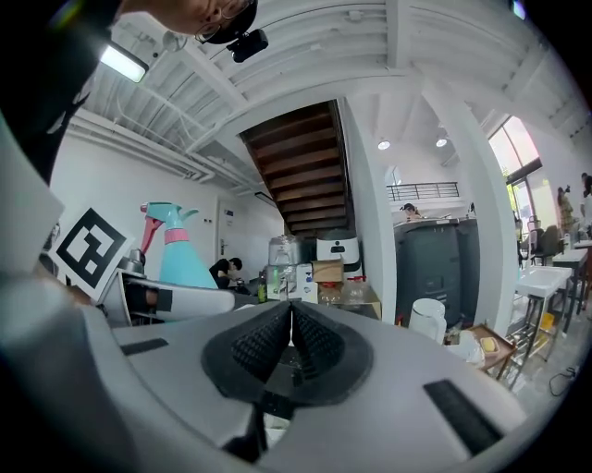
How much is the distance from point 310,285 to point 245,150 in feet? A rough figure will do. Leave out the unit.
7
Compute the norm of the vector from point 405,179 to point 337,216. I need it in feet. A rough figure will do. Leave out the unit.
18
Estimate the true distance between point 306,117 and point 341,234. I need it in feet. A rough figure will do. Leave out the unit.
5
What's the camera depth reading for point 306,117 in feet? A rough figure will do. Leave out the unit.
5
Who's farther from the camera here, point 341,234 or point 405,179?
point 405,179
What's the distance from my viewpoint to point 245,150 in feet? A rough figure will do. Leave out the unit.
6
